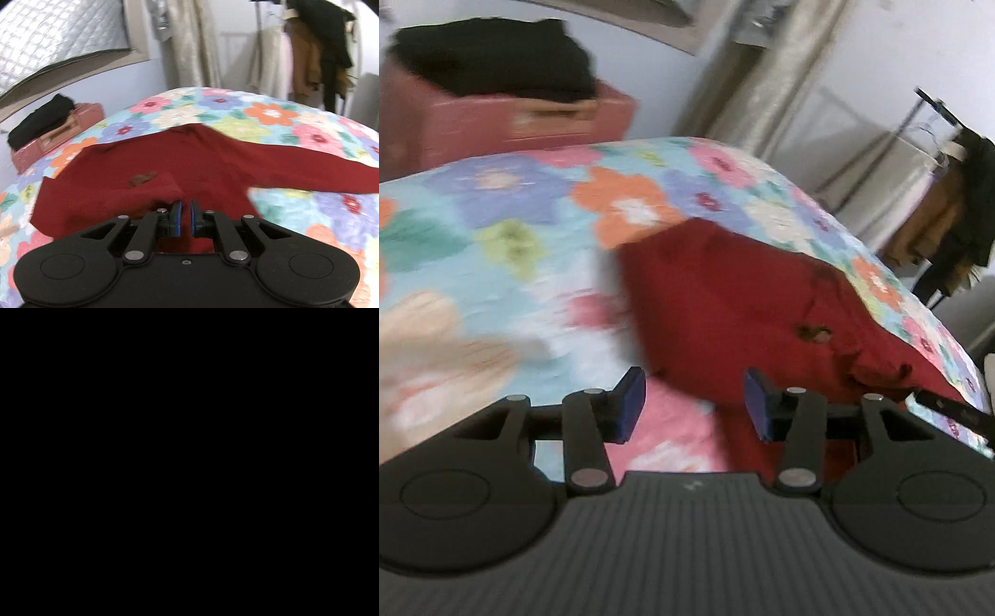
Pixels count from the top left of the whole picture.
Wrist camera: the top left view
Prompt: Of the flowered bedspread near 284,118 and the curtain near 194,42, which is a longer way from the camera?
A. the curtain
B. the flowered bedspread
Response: A

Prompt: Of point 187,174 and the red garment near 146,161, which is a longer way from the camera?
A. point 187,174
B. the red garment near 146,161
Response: B

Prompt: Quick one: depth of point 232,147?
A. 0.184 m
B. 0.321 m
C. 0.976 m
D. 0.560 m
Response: B

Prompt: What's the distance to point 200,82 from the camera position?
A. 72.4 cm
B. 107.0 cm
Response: B

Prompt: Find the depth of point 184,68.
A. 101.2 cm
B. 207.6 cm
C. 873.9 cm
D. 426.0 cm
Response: A

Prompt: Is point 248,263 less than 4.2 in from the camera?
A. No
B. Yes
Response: B

